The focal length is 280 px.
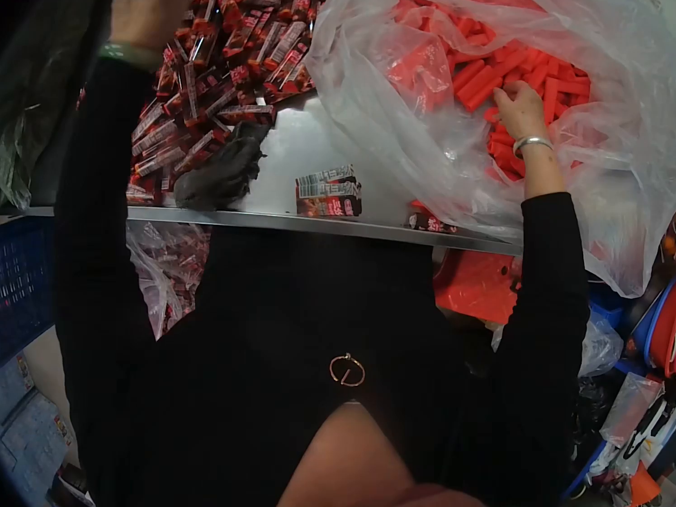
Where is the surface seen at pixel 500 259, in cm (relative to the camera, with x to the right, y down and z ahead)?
(41.2, 1.5, 62.4)

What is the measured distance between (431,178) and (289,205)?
0.648 ft

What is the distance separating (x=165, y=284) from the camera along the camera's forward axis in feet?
2.55

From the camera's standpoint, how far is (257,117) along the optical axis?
0.34 m

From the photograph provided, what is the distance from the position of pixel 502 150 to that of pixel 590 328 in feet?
1.85

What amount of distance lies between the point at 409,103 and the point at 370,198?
15.2 centimetres

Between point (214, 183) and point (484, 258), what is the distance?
604 mm

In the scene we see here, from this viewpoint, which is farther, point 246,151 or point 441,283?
point 441,283

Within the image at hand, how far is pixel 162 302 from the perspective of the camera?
79.3 centimetres

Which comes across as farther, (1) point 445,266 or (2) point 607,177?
(1) point 445,266

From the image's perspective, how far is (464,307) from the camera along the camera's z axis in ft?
2.06

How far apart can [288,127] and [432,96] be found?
20.6cm

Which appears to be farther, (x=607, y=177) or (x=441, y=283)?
(x=441, y=283)

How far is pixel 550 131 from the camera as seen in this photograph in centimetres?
32.0

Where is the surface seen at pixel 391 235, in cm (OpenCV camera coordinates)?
(8.2, -2.8, 41.8)

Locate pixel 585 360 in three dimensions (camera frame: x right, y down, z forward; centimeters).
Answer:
(64.9, 29.1, 47.9)

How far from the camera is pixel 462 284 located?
0.62 m

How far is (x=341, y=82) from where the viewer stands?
0.31m

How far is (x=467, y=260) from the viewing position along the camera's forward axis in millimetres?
618

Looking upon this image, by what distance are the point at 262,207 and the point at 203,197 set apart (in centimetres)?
8.7

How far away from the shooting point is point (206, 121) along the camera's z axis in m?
0.32
